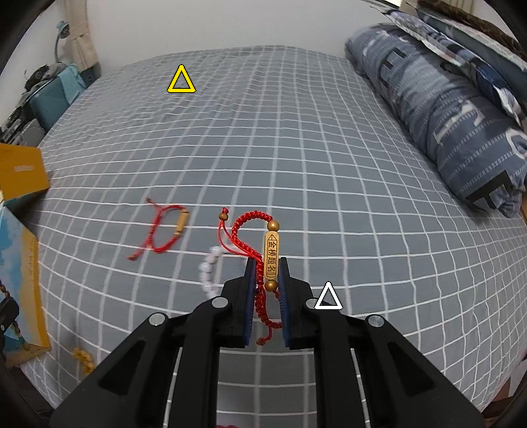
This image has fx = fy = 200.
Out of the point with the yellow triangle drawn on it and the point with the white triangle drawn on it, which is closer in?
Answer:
the point with the white triangle drawn on it
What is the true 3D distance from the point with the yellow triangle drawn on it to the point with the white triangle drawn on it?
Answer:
82.4cm
